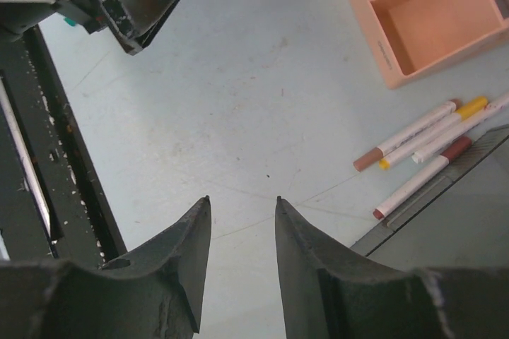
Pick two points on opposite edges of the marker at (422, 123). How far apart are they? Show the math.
True size ≈ 12.9 cm
Endpoints: (356, 167), (458, 100)
Size in pixels = √((458 − 356)² + (167 − 100)²) = 122 px
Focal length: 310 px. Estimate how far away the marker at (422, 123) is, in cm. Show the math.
Distance from the camera = focal length × true size / size in pixels = 310 × 12.9 / 122 = 32.8 cm
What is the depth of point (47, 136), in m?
0.378
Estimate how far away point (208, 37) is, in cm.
35.4
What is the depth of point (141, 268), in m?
0.068
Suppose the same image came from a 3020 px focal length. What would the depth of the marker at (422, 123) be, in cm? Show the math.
Distance from the camera = focal length × true size / size in pixels = 3020 × 12.9 / 122 = 319.3 cm
